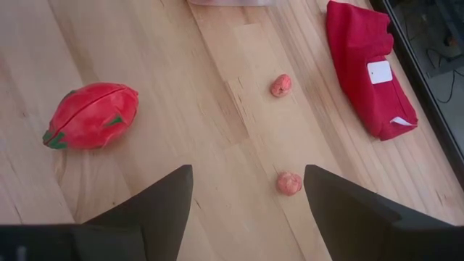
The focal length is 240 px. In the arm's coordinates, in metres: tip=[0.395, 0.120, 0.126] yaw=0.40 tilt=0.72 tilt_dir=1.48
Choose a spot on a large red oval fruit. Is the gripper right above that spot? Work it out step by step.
Large red oval fruit: at (94, 115)
Spot straight below the gripper: (187, 184)
Error right in the picture ~ -0.081 m
Error up in the picture ~ 0.046 m
Picture right, in the arm's axes = (cos(yaw), sin(yaw)) = (cos(0.40), sin(0.40)) = (0.921, 0.389)
Picture up, in the arm's axes = (-sin(yaw), cos(yaw)) = (-0.389, 0.921)
Move = error right * picture right + error up * picture up = -0.081 * (0.921, 0.389) + 0.046 * (-0.389, 0.921) = (-0.092, 0.011) m
Goal = tip + move = (0.395, 0.120) + (-0.092, 0.011) = (0.303, 0.131) m
Length of the move = sqrt((-0.092)**2 + 0.011**2) = 0.093 m
Lined up (within 0.02 m)? 0.093 >= 0.02, so no
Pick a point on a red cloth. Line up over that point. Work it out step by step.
Red cloth: at (359, 39)
Spot straight below the gripper: (187, 184)
Error right in the picture ~ 0.246 m
Error up in the picture ~ 0.216 m
Picture right, in the arm's axes = (cos(yaw), sin(yaw)) = (cos(0.40), sin(0.40)) = (0.921, 0.389)
Picture up, in the arm's axes = (-sin(yaw), cos(yaw)) = (-0.389, 0.921)
Move = error right * picture right + error up * picture up = 0.246 * (0.921, 0.389) + 0.216 * (-0.389, 0.921) = (0.143, 0.295) m
Goal = tip + move = (0.395, 0.120) + (0.143, 0.295) = (0.538, 0.415) m
Length of the move = sqrt(0.143**2 + 0.295**2) = 0.328 m
Lined up before moving (within 0.02 m)? 0.328 >= 0.02, so no
